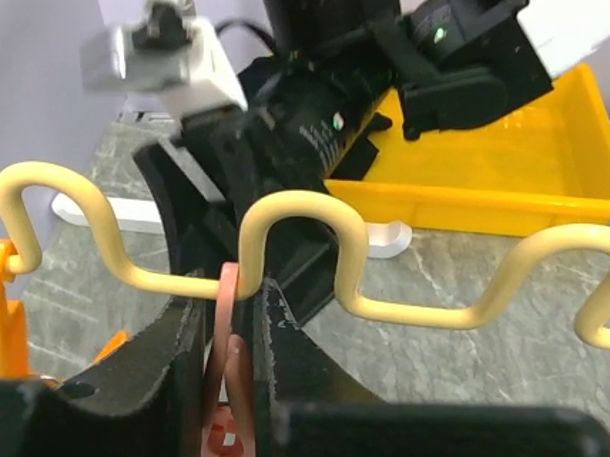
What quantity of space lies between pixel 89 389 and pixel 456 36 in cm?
28.1

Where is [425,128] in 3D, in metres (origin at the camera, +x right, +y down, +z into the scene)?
(0.068, -0.057, 0.324)

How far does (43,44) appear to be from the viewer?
55.5 cm

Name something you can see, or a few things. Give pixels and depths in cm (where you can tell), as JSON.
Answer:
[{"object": "orange clip", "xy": [228, 306], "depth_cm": 12.3}, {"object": "yellow tray", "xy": [518, 185]}]

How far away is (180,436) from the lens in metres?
0.081

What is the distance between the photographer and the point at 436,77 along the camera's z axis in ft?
0.994

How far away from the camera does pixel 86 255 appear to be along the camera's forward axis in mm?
560

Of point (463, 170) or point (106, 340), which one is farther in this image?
point (463, 170)

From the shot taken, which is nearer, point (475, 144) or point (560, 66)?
point (560, 66)

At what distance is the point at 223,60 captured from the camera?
0.266 meters

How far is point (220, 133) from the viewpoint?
247 mm

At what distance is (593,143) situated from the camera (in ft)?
1.939

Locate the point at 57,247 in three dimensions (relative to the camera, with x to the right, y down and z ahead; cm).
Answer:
(-26.1, 2.0, 56.8)

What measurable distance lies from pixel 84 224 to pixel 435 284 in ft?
1.203

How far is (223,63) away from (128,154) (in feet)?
1.456

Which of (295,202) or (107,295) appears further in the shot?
(107,295)

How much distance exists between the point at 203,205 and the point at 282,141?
66mm

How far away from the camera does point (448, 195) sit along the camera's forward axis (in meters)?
0.525
